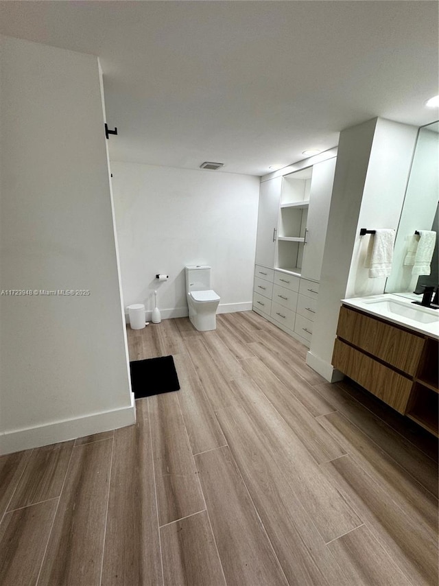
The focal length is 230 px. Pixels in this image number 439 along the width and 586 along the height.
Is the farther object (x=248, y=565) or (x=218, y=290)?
(x=218, y=290)

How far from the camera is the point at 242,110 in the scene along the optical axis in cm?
161

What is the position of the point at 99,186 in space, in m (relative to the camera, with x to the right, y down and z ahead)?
(-0.66, -0.58, 1.26)

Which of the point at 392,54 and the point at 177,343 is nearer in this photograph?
the point at 392,54

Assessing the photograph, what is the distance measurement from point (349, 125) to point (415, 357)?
177cm

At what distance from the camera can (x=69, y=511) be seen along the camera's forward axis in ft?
3.81

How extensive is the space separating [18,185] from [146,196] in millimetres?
2119

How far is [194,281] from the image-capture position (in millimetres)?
3500

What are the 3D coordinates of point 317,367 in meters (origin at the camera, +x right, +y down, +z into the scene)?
(1.00, 0.76, 2.33)

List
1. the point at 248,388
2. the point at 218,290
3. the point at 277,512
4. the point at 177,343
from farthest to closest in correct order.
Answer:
the point at 218,290 → the point at 177,343 → the point at 248,388 → the point at 277,512

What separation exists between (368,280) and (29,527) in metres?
2.70

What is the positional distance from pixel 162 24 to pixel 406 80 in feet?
4.19

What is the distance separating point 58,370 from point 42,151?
1.23 meters

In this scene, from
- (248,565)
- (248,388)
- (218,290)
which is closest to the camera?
(248,565)

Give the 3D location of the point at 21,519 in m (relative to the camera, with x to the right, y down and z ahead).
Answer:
(-0.97, 1.11, 1.12)

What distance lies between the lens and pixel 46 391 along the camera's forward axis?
4.69 ft

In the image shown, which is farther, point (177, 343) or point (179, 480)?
point (177, 343)

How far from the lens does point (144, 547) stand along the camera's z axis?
3.38 feet

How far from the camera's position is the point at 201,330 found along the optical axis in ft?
10.6

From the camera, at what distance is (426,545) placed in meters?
1.07

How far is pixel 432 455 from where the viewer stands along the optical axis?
4.95 feet

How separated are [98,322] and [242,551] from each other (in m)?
1.37

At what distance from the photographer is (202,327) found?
3.21m
